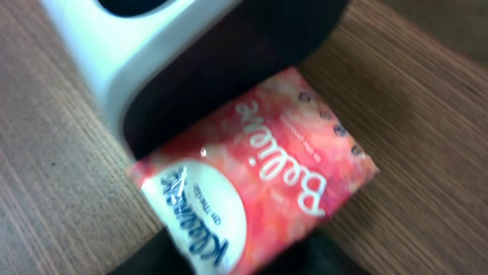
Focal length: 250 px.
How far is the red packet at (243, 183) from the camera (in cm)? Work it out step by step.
True span ≈ 6.2 cm
Endpoints: (171, 234), (337, 118)
Apparent span = √((337 − 171)² + (234 − 118)²) = 203 px
Depth = focal length × true span ÷ apparent span = 250 × 6.2 ÷ 203 = 7.6 cm
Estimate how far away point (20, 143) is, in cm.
11.5
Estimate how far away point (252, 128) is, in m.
0.078
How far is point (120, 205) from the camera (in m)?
0.105
